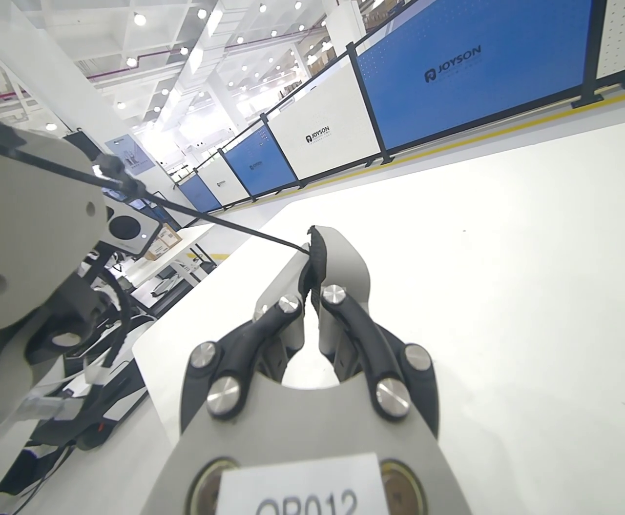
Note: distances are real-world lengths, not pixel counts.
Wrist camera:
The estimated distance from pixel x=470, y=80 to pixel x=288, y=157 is 198.4 centimetres.
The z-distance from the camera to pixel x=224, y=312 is 40.1 centimetres.
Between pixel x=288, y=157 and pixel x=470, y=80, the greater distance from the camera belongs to pixel x=288, y=157.
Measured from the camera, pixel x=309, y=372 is 22.7 centimetres away.
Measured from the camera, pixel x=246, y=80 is 591.5 centimetres away.
